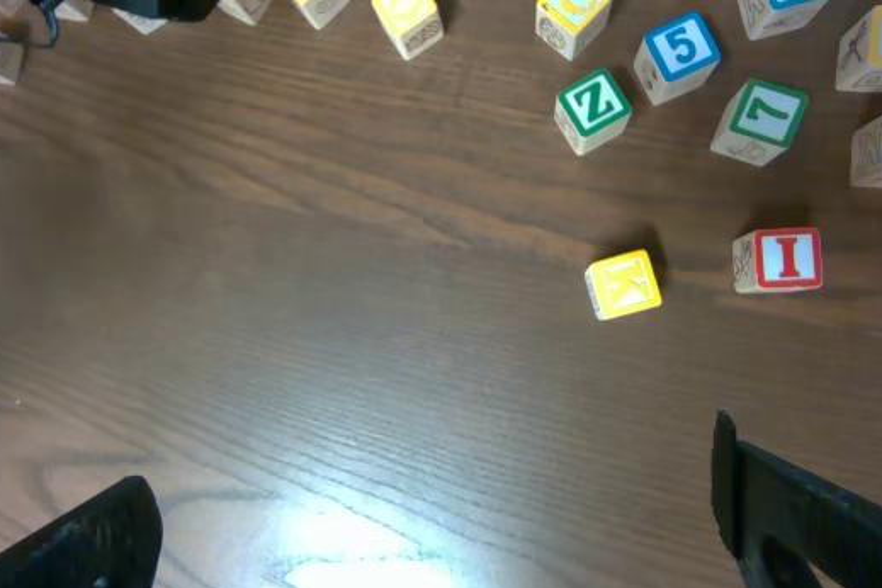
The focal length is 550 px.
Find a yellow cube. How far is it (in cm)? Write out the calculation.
Location: (624, 294)
Opposite edges: (589, 294), (653, 277)
Apparent size = √((653 − 589)² + (294 − 277)²) = 66 px
Physical size ≈ 3.3 cm
Depth = focal length × physical size ÷ apparent size = 550 × 3.3 ÷ 66 = 27.5 cm
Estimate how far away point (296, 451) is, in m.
0.35
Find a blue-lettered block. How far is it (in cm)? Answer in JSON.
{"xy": [678, 58], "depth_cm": 28.7}
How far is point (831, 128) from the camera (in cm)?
29.9
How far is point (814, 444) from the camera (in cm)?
29.2
